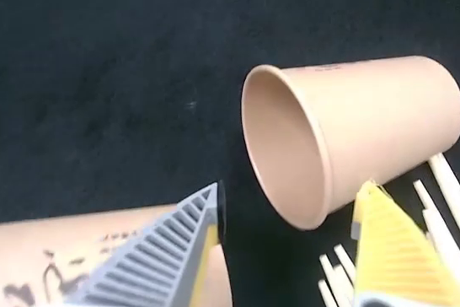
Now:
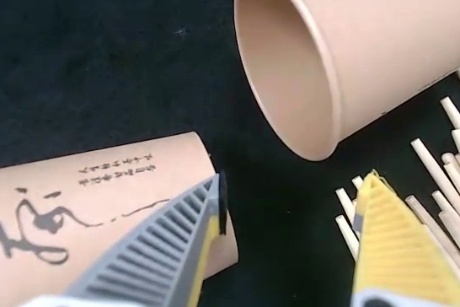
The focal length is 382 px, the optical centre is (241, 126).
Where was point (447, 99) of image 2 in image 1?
[419, 181]
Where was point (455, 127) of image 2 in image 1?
[425, 207]
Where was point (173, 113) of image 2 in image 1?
[178, 178]
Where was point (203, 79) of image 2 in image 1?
[208, 149]
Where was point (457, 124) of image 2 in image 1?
[427, 204]
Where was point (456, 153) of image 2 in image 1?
[426, 230]
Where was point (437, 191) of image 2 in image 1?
hidden
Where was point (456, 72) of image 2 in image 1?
[427, 161]
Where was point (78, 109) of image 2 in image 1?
[93, 168]
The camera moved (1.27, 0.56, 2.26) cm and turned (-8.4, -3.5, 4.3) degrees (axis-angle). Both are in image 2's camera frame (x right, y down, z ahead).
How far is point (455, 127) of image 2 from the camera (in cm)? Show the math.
In image 1: (425, 207)
Lens distortion: small
With the camera's turn undone = (425, 207) rotated by (8.4, 3.5, -4.3) degrees = (455, 137)
Parallax in y = 137 - 127 = 10 px
Pixels from centre = 137 - 126 = 11 px
Depth = (focal length · move down - pixels from centre · move ahead) / parallax = (382 · 0.56 - 11 · 2.26) / 10 = (213.92 - 24.86) / 10 = 189.06 / 10 = 18.9 cm
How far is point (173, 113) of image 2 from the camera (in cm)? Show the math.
In image 1: (178, 178)
Lens distortion: small
With the camera's turn undone = (178, 178) rotated by (8.4, 3.5, -4.3) degrees = (204, 125)
Parallax in x = 204 - 173 = 31 px
Pixels from centre = 204 - 241 = -37 px
Depth = (focal length · move right - pixels from centre · move ahead) / parallax = (382 · 1.27 - (-37) · 2.26) / 31 = (485.14 - (-83.62)) / 31 = 568.76 / 31 = 18.3 cm
